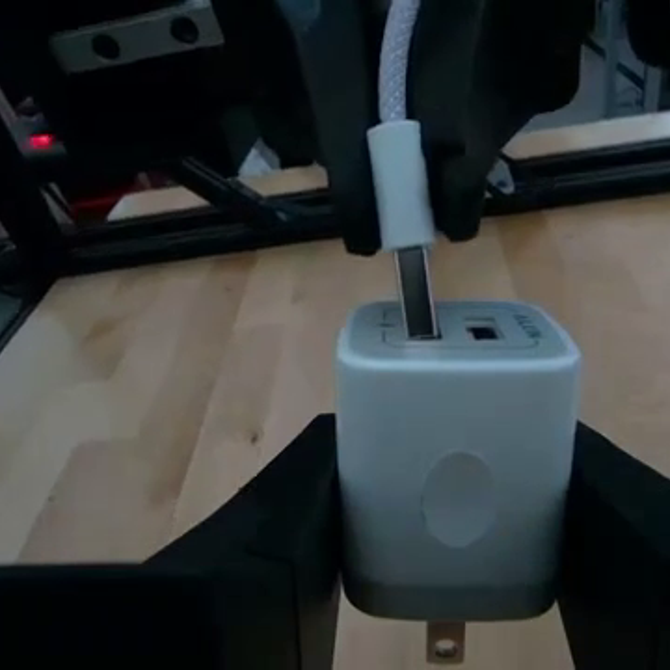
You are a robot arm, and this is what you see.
### Picture-wise, is the small white charger cube located at <456, 475> up or down from the plug?
[a] down
[b] up
[a] down

### Is the small white charger cube located at <456, 475> down or up from the USB as it appears in the image?
[a] down
[b] up
[a] down

### The small white charger cube located at <456, 475> wider than 7 cm?
[a] No
[b] Yes
[a] No

### Please say which way the small white charger cube located at <456, 475> must be moved horizontally for it to be centred in this photo.
[a] right
[b] left
[b] left

